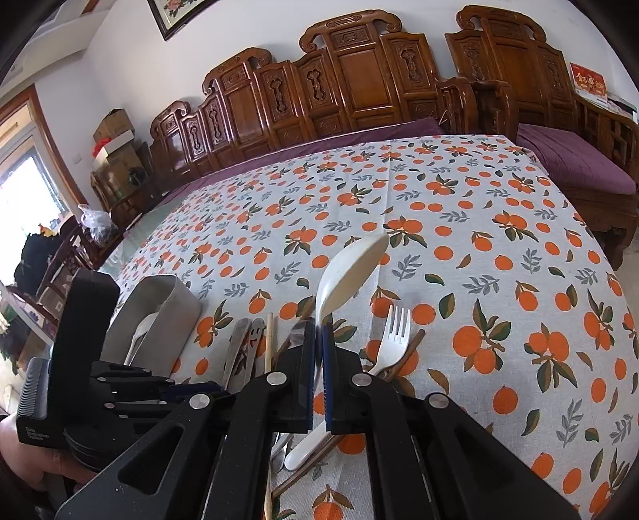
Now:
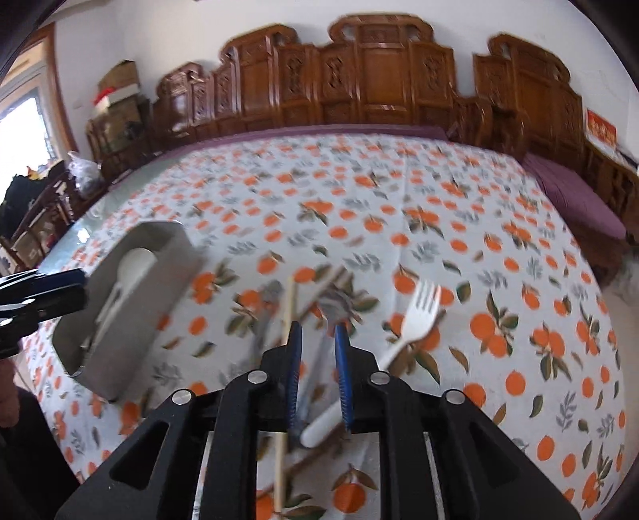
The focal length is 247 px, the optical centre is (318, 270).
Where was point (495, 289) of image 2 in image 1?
[484, 295]
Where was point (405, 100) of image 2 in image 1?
[390, 97]
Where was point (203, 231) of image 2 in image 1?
[203, 275]
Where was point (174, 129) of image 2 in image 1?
[176, 168]
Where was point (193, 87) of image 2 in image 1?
[184, 124]
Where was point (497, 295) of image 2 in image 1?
[486, 301]
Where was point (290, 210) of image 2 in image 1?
[277, 243]
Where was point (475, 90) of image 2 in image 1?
[456, 71]
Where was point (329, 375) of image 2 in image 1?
hidden
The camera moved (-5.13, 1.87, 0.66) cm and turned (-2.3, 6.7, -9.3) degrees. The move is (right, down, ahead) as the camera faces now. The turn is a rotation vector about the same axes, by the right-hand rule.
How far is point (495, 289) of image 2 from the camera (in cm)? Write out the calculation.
Same point in image 1: (484, 295)
Lens distortion: too large to triangulate
Depth by eye ≈ 19.3 cm
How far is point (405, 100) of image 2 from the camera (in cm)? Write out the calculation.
Same point in image 1: (390, 97)
Lens distortion: too large to triangulate
Depth by eye ≈ 91.3 cm
